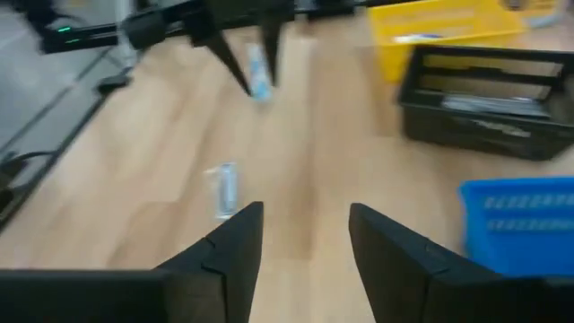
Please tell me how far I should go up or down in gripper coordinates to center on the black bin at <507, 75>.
Up 3.6 centimetres

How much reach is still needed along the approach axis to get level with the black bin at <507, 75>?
Roughly 22.0 centimetres

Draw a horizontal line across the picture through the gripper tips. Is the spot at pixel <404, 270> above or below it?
Below

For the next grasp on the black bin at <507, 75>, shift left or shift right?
Right

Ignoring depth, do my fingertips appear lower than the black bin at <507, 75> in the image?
Yes

